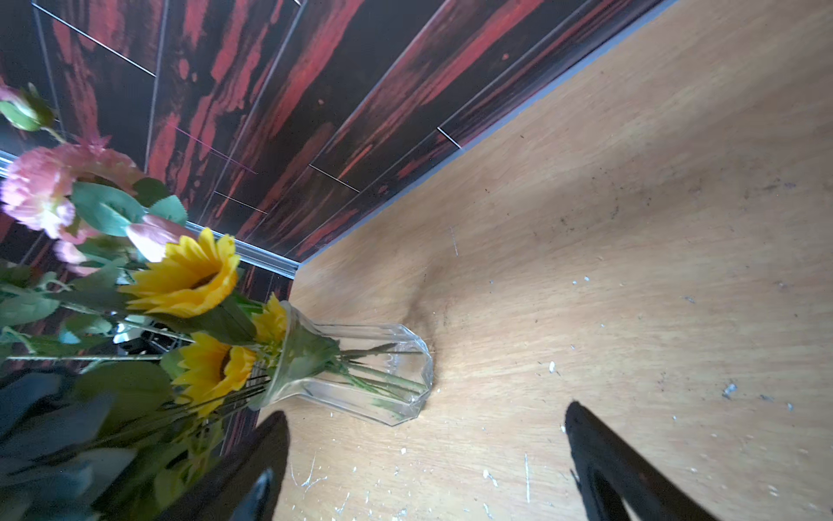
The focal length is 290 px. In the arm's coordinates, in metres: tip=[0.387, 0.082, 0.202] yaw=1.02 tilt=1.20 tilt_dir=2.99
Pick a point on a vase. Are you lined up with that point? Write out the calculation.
Vase: at (345, 370)
Spot straight below the gripper: (613, 446)
Gap right in the picture ≈ -0.194 m
Gap up in the picture ≈ 0.060 m
Picture right, in the arm's axes = (cos(yaw), sin(yaw)) = (cos(1.02), sin(1.02)) = (0.523, 0.852)
Picture up, in the arm's axes = (-sin(yaw), cos(yaw)) = (-0.852, 0.523)
Move = gap right × picture right + gap up × picture up = -0.194 × (0.523, 0.852) + 0.060 × (-0.852, 0.523) = (-0.153, -0.134) m
Target = tip + move = (0.387, 0.082) + (-0.153, -0.134) = (0.234, -0.052) m
Distance to move = √((-0.153)² + (-0.134)²) = 0.203 m
Lined up (within 0.02 m)? 0.203 ≥ 0.02, so no
